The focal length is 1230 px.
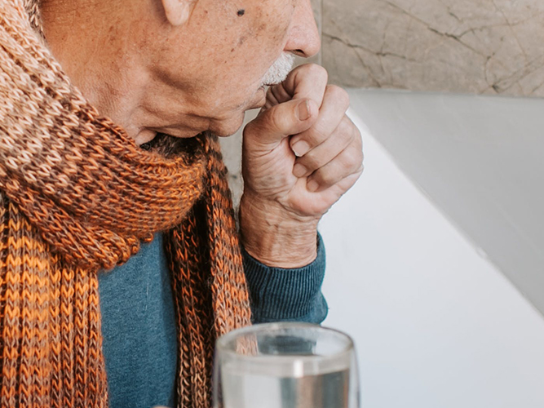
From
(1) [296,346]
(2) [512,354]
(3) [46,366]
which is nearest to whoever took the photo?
(1) [296,346]

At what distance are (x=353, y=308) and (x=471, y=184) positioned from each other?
0.86ft

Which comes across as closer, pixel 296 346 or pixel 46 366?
pixel 296 346

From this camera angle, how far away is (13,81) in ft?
3.81

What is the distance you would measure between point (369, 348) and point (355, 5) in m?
0.54

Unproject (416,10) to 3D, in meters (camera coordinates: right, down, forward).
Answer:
(0.19, -0.25, 1.60)

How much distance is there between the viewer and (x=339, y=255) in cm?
183

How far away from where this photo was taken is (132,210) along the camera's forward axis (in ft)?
4.11

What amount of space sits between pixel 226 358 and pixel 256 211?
738 mm

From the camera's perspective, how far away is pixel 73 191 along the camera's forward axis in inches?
47.3

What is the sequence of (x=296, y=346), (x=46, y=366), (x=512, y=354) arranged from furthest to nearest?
(x=512, y=354) → (x=46, y=366) → (x=296, y=346)

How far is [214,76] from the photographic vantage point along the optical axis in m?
1.26

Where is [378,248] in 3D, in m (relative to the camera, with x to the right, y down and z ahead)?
(0.16, 0.07, 1.85)

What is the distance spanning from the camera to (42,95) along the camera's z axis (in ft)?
3.82

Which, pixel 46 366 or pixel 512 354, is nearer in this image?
pixel 46 366

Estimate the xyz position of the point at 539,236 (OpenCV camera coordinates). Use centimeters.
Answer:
(39, 5, 181)

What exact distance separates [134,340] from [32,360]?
0.61ft

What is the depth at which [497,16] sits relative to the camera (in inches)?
61.3

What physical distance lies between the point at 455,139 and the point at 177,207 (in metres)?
0.54

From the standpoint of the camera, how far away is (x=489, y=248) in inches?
74.9

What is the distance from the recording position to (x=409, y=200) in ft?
6.04

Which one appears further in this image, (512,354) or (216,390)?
(512,354)

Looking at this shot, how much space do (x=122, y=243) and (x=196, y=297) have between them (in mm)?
200
